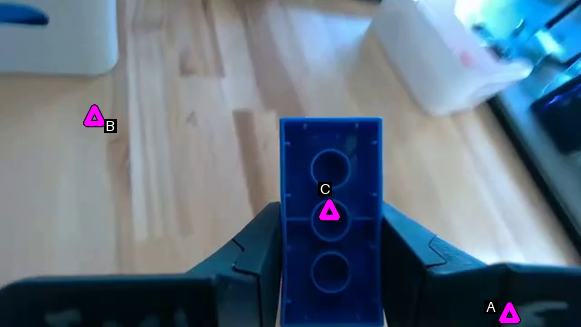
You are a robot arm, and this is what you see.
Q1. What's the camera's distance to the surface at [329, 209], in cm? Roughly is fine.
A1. 9 centimeters

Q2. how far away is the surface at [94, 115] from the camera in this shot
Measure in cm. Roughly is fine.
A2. 23 centimeters

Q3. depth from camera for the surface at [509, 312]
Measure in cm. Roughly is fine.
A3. 4 centimeters

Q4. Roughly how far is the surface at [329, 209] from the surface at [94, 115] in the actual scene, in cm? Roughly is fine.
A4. 23 centimeters

